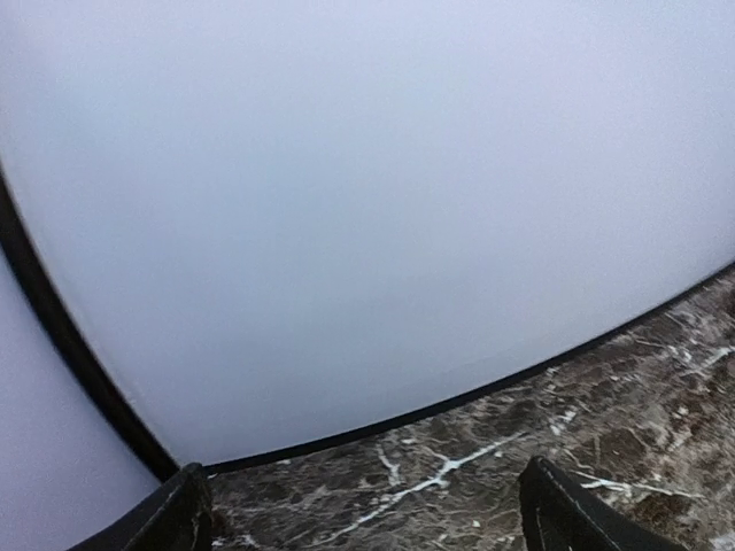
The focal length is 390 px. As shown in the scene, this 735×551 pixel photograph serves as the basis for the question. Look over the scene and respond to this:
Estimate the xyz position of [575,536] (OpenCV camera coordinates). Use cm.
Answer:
(4.5, 5.4, 6.1)

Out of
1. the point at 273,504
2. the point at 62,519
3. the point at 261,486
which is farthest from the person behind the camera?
the point at 261,486

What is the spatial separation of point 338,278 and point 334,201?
8.7cm

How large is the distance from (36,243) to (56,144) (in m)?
0.119

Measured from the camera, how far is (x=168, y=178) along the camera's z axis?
350mm

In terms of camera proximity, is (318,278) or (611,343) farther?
(611,343)

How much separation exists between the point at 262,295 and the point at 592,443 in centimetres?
40.8

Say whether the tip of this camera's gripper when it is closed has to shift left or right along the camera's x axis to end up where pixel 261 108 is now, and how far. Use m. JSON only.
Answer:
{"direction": "left", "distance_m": 0.094}

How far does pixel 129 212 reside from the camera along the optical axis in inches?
13.95

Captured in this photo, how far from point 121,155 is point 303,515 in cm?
42.9

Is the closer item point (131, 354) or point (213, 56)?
point (213, 56)

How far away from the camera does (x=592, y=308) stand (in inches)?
21.31

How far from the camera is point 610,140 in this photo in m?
0.430

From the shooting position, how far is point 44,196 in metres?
0.322

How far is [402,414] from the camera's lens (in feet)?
1.730

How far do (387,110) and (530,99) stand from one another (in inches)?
6.76

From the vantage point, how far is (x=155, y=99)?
31.4 cm

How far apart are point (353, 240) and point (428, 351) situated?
0.188 metres

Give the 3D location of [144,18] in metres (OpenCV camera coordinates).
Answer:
(-0.200, -0.242, 0.276)

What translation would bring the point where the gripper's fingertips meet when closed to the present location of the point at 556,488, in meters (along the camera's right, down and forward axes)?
(0.042, -0.007, -0.021)

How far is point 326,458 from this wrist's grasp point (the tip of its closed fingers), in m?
0.399

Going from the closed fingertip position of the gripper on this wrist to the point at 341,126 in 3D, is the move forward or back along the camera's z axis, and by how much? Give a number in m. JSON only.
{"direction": "forward", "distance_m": 0.273}

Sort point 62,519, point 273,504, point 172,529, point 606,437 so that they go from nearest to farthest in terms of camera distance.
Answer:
point 172,529, point 62,519, point 606,437, point 273,504

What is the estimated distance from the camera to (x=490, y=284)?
482mm

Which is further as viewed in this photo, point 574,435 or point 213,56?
point 574,435

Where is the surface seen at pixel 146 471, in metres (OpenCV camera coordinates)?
(-0.315, 0.289, 0.480)

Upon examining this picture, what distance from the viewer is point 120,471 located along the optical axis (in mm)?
422
